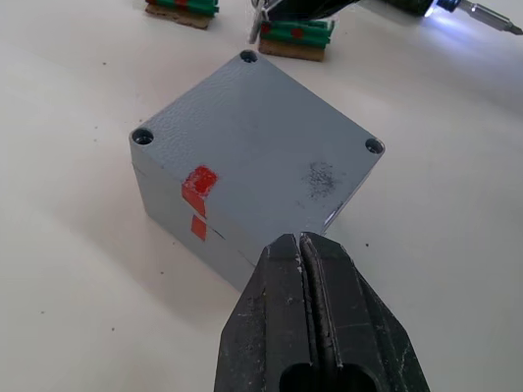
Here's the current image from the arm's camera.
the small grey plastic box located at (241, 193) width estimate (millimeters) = 77
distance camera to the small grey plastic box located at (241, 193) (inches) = 5
